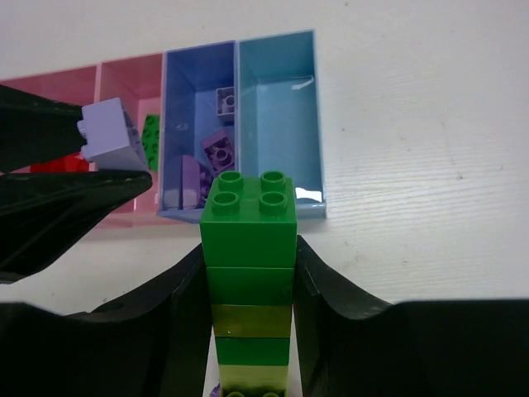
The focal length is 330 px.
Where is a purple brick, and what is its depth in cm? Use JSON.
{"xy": [112, 146], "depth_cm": 15.8}
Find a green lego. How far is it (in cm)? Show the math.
Position in the image: (151, 127)
Edge pixels: (150, 114), (150, 169)
Size in the image = 169 − 114 = 55 px
Physical size ≈ 6.6 cm
Distance from the camera = focal length × physical size ÷ size in the image = 330 × 6.6 ÷ 55 = 39.6 cm
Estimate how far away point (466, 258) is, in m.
0.30
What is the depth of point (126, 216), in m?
0.32
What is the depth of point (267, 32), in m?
0.39
